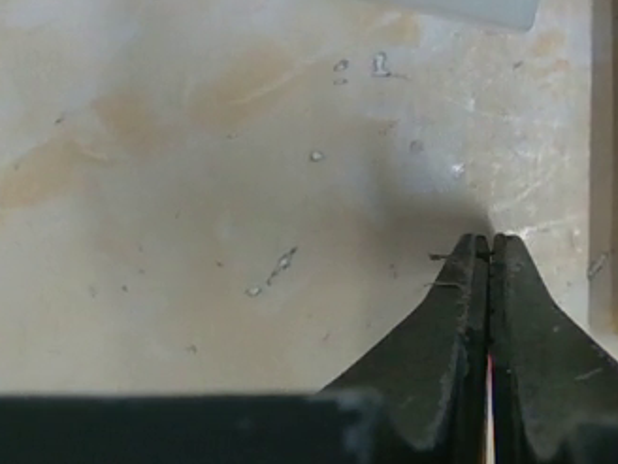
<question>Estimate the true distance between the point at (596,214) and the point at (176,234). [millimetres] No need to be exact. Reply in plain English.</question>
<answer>Close to 77 millimeters.</answer>
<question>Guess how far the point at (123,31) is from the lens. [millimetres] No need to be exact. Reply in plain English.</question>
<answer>Estimated at 134 millimeters.</answer>
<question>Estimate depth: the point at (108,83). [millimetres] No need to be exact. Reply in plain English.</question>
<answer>It's roughly 136 millimeters from the lens.</answer>
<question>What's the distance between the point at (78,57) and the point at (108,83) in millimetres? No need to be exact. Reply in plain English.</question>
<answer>Around 6 millimeters, point to point.</answer>
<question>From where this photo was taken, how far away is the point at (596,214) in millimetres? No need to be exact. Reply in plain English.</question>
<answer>It's 151 millimeters away.</answer>
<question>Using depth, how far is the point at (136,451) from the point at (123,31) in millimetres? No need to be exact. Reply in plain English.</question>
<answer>It comes to 108 millimeters.</answer>
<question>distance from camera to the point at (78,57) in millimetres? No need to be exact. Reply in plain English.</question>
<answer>It's 135 millimeters away.</answer>
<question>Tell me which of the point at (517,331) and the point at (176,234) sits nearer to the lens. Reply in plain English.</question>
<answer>The point at (517,331), I think.</answer>
